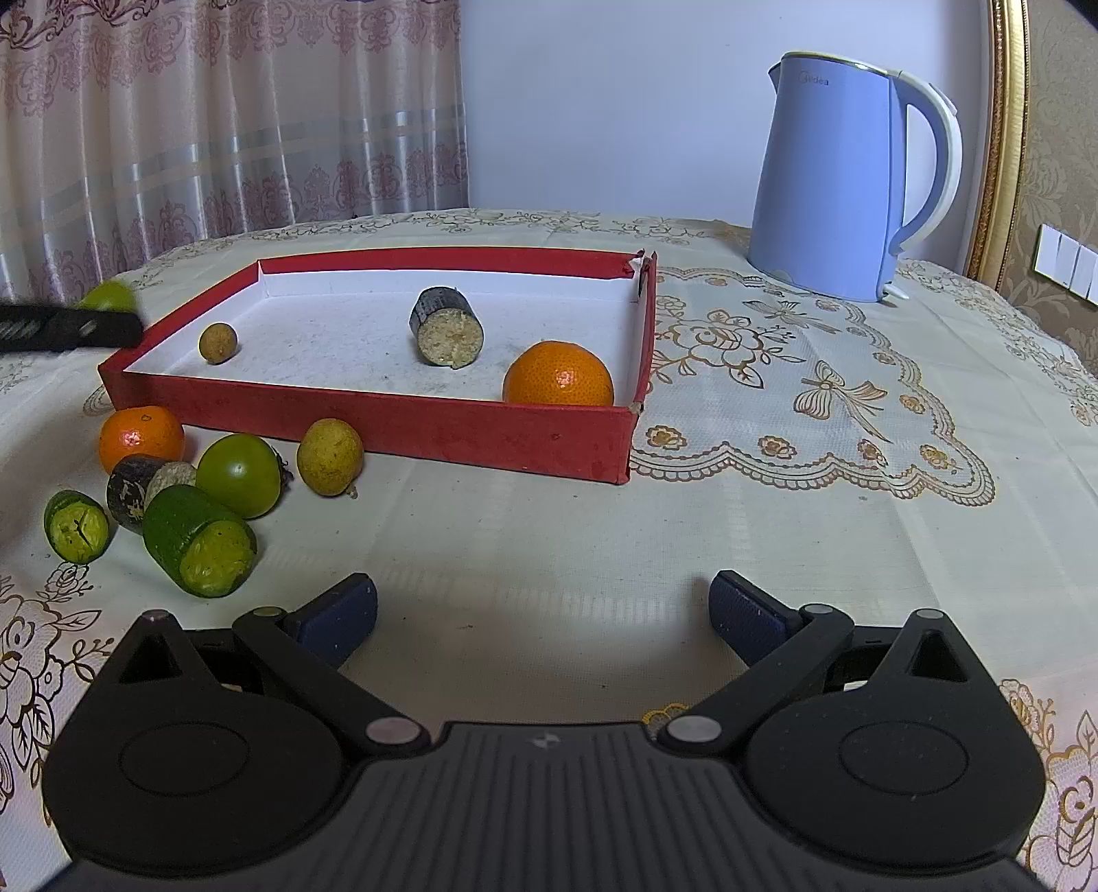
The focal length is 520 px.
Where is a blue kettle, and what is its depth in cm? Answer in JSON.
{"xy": [837, 185], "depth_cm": 35.1}
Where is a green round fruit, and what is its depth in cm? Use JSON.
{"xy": [240, 473], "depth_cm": 16.8}
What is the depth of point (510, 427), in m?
0.189
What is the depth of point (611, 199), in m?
1.085
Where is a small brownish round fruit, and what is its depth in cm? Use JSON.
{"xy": [219, 342], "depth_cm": 27.3}
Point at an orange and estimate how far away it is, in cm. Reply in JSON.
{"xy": [559, 377], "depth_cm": 18.9}
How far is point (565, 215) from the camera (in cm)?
59.2
